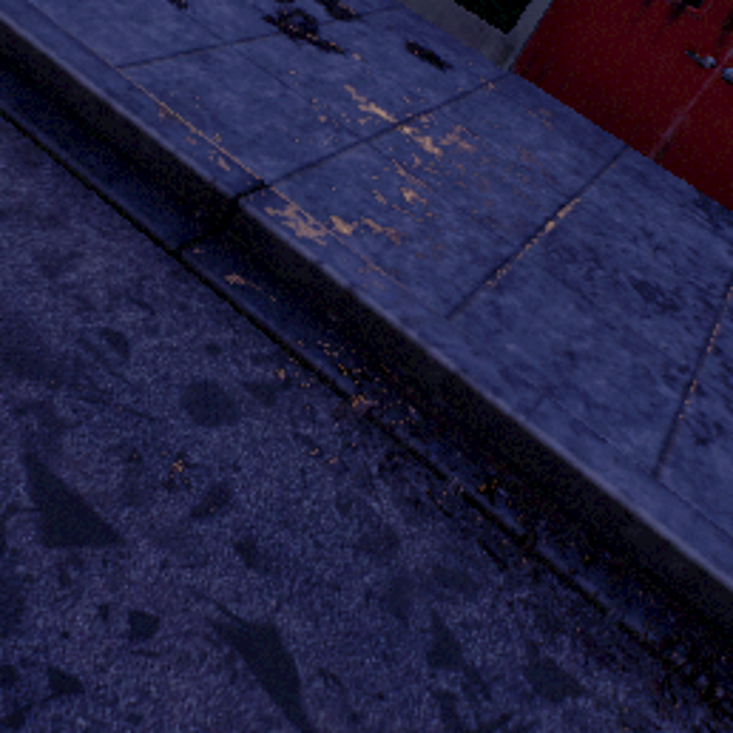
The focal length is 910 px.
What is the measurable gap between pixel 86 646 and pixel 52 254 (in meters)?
1.97

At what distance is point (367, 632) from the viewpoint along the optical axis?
3.66 m

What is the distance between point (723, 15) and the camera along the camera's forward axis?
25.4 feet

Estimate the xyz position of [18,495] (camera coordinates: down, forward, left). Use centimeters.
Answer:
(46, 327, 129)

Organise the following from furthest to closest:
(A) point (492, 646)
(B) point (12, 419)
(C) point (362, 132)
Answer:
(C) point (362, 132), (A) point (492, 646), (B) point (12, 419)

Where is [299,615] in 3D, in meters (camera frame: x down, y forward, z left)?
(0.90, 3.55, 0.28)

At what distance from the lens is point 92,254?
4.37 m

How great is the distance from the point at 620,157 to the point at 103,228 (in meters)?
5.21

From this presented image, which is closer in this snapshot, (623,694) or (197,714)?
(197,714)

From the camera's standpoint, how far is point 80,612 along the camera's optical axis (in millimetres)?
3109

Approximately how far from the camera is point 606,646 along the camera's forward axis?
167 inches

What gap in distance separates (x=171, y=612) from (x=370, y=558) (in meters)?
0.94

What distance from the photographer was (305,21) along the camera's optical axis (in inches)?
284

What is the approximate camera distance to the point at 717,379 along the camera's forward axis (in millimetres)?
5916

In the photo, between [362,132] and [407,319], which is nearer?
[407,319]

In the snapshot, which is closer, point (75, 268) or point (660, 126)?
point (75, 268)

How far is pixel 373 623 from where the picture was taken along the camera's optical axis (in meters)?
3.70

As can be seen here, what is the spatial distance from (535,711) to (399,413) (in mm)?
1389

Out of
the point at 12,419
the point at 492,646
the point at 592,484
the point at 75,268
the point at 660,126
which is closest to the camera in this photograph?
the point at 12,419

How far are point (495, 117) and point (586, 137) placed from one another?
1.07 m

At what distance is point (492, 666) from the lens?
3.85 metres

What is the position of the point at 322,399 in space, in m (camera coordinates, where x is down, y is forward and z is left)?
(0.13, 4.46, 0.24)

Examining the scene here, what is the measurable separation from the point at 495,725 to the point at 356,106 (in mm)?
4264
